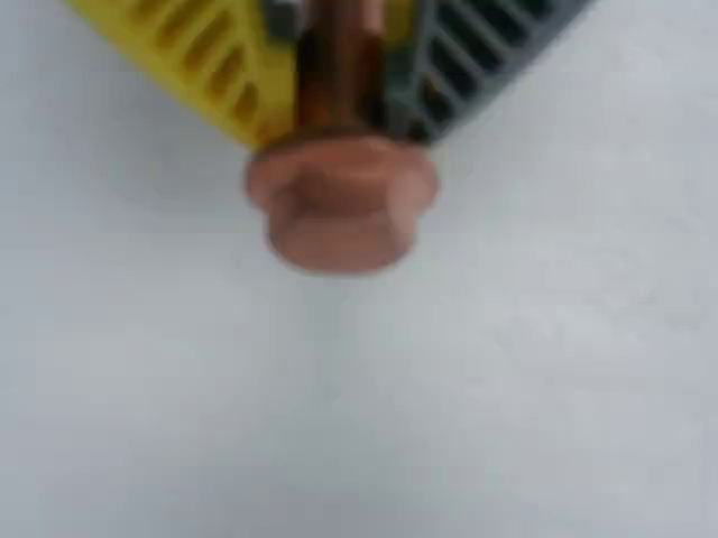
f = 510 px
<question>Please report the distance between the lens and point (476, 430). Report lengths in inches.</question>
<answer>Looks like 6.7 inches.</answer>
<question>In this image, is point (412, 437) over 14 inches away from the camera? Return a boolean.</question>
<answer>False</answer>
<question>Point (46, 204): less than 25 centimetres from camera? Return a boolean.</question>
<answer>True</answer>
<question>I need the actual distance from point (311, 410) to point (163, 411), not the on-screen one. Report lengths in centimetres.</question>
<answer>Close to 4.7 centimetres.</answer>
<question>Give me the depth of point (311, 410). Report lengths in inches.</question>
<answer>It's about 6.6 inches away.</answer>
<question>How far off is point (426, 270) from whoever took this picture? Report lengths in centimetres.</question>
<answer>Maybe 19.3 centimetres.</answer>
